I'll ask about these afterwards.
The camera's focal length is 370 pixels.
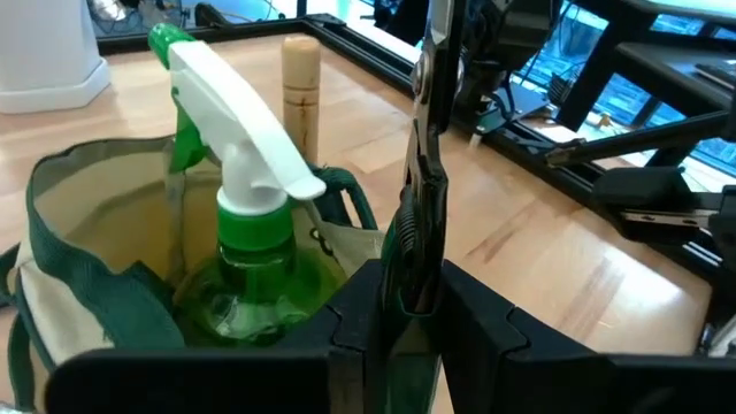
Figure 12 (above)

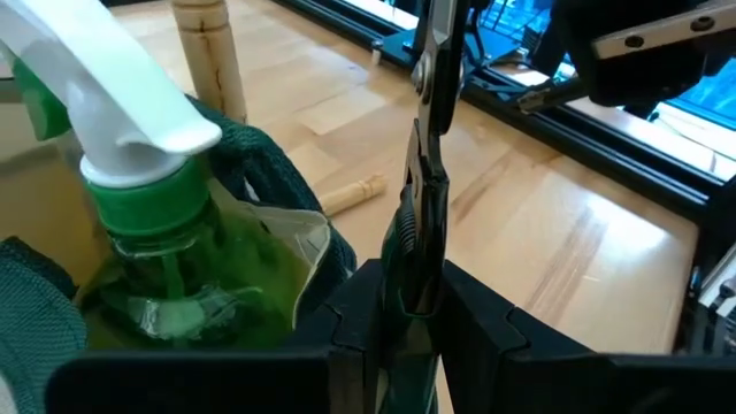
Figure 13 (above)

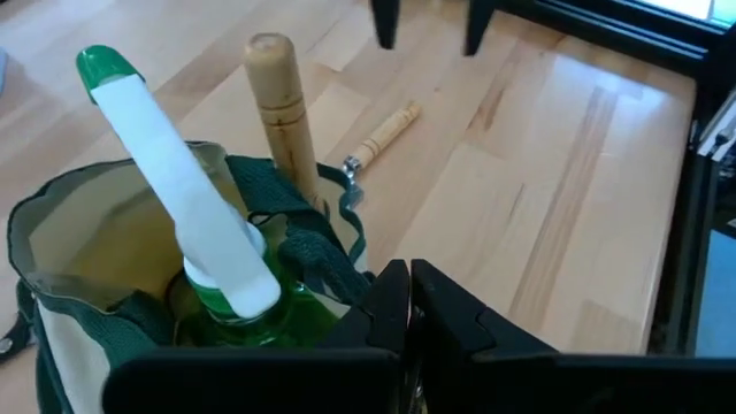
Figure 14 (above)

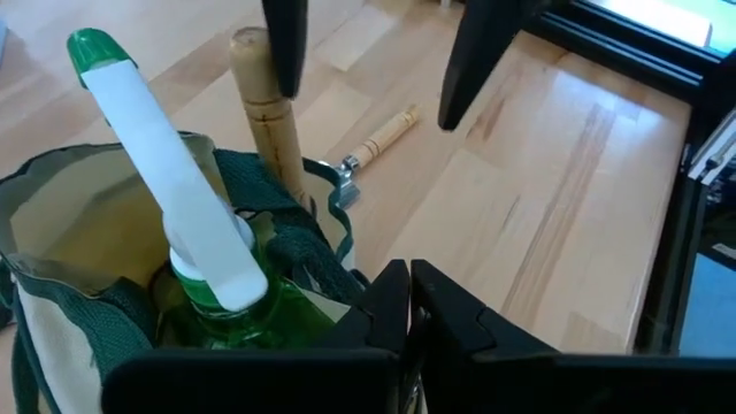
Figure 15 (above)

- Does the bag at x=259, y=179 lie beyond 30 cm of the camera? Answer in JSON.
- {"answer": false}
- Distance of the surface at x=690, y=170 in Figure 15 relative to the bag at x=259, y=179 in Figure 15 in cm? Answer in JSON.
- {"answer_cm": 41}
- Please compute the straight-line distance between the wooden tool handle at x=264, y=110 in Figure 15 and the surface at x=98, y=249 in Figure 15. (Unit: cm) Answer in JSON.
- {"answer_cm": 9}
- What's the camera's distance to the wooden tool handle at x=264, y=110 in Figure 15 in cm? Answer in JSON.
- {"answer_cm": 12}
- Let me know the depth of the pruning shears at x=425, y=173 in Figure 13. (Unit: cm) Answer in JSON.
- {"answer_cm": 9}
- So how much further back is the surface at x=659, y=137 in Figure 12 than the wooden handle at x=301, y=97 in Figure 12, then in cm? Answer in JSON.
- {"answer_cm": 19}
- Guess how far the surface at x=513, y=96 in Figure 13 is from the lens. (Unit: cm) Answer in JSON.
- {"answer_cm": 42}
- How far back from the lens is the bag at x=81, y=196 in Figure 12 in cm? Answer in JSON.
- {"answer_cm": 18}
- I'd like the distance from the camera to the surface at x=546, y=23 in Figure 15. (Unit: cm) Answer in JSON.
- {"answer_cm": 43}
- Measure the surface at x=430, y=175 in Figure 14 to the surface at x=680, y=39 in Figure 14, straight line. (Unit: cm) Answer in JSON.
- {"answer_cm": 33}
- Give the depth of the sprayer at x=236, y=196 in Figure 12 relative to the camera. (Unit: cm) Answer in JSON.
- {"answer_cm": 16}
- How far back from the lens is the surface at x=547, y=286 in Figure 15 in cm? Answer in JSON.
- {"answer_cm": 29}
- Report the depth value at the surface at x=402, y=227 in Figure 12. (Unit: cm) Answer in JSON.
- {"answer_cm": 9}
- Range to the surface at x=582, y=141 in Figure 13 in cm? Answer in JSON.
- {"answer_cm": 40}
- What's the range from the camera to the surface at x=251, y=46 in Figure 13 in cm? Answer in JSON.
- {"answer_cm": 48}
